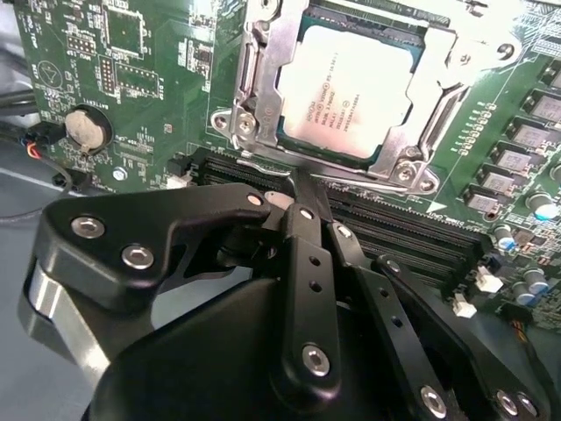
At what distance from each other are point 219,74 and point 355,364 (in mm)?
120

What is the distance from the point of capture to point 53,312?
7.3 centimetres

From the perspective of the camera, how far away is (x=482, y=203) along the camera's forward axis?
0.143m

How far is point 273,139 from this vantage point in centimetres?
14.9

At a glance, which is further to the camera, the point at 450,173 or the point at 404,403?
the point at 450,173

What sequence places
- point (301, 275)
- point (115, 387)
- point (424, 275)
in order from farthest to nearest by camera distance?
point (424, 275)
point (301, 275)
point (115, 387)

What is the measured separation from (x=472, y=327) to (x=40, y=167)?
0.259 m

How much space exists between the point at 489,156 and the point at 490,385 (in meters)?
0.091

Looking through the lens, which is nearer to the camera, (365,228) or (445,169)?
(445,169)

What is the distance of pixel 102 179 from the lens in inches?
7.66

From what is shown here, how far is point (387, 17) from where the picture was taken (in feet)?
0.379

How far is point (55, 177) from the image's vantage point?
189mm

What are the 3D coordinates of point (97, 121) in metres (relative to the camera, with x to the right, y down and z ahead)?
(-0.087, -0.042, 0.166)

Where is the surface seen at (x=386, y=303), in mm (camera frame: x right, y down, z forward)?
(29, 26, 93)

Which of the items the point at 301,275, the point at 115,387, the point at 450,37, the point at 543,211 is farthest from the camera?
the point at 543,211

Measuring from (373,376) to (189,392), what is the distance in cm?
4.1

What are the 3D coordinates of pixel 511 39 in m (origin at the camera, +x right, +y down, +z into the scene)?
(0.077, -0.056, 0.114)

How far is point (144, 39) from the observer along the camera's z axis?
143 millimetres

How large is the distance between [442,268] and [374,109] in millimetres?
91

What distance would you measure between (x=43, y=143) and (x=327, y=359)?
17.4cm

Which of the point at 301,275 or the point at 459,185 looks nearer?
the point at 301,275

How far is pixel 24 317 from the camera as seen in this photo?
0.079m

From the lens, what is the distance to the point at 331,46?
122 millimetres
